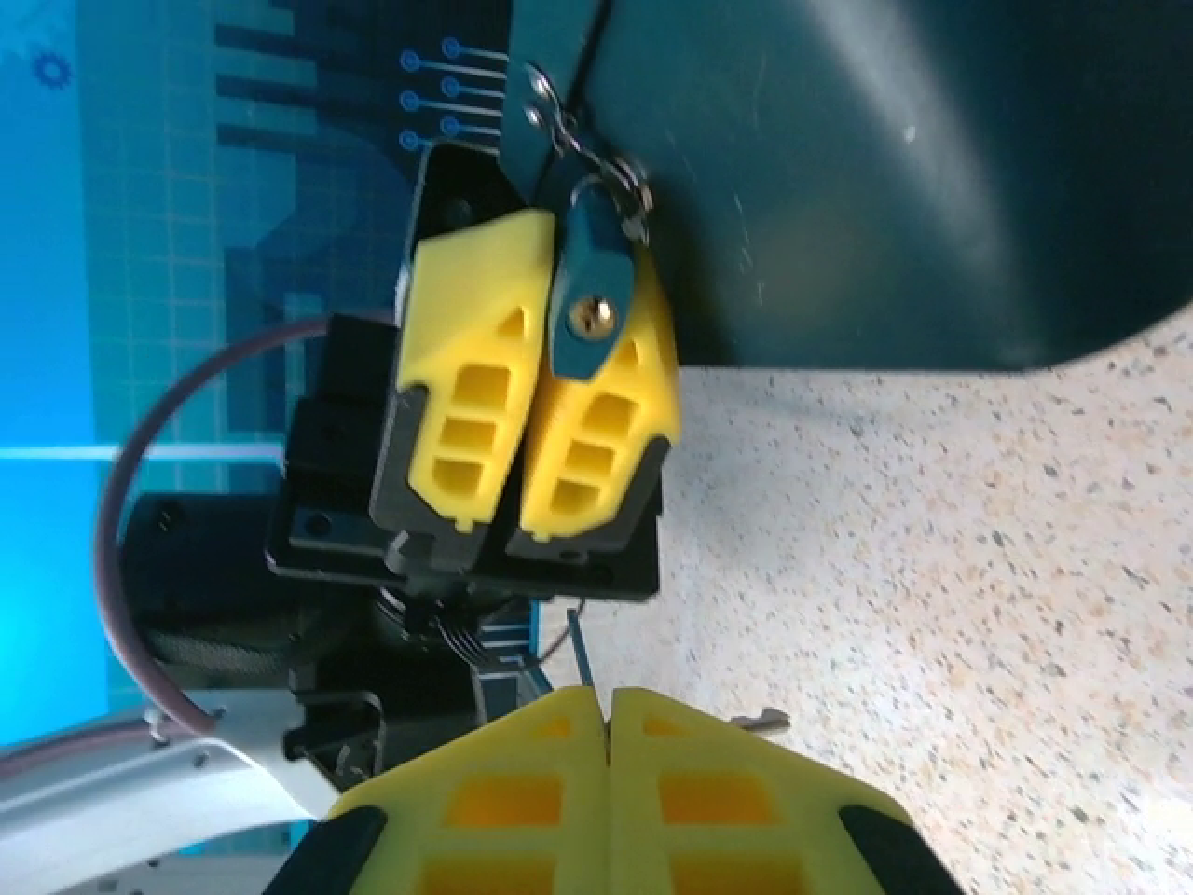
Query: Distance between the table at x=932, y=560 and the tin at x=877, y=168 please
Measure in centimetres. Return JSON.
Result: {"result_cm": 19.4}
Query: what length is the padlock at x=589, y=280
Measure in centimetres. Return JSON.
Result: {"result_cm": 3.3}
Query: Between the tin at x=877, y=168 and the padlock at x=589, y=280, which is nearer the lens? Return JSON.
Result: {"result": "tin"}
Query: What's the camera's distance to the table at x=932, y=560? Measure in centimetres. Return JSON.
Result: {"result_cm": 23.8}
